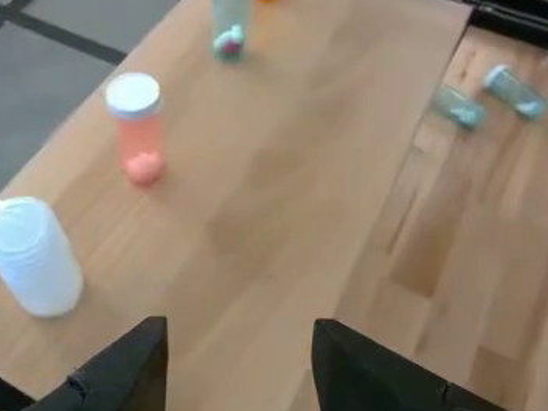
How much do the fingers need to go left or right to get in line with the white bottle seen at (28, 255), in millimetres? Use a full sentence. I need to move sideways to line up with the white bottle seen at (28, 255), and the move is 82mm left.
Still short of the white bottle seen at (28, 255) after the jaws advance 50mm straight ahead? Write 1 for yes and 0 for no. 1
